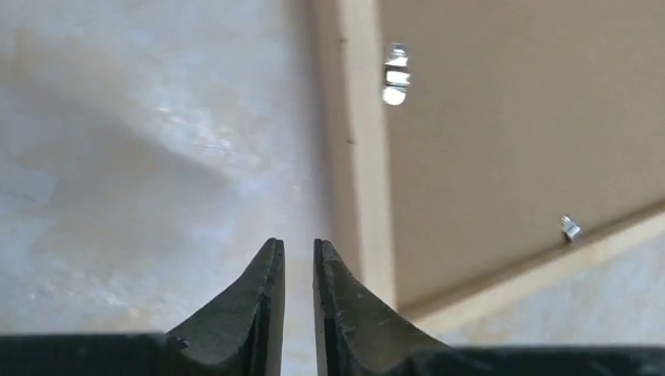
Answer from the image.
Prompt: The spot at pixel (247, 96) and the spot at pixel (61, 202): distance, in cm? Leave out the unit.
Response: 7.2

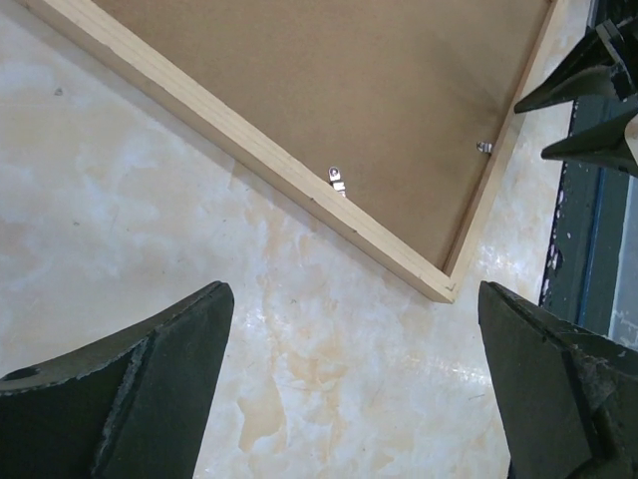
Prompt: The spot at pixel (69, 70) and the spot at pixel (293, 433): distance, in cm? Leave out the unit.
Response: 23.4

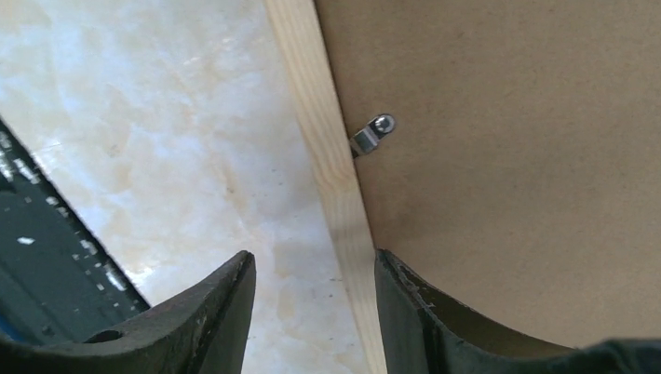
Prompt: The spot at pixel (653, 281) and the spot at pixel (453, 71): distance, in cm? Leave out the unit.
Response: 12.7

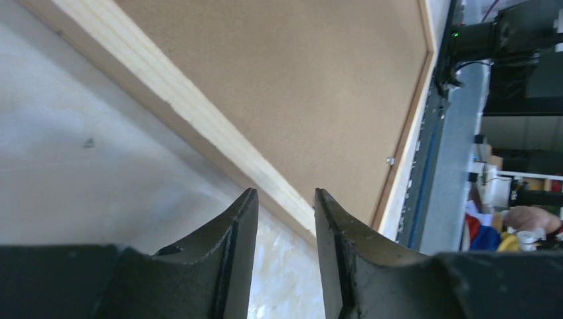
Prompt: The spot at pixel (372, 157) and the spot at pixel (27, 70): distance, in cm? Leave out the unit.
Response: 26.7

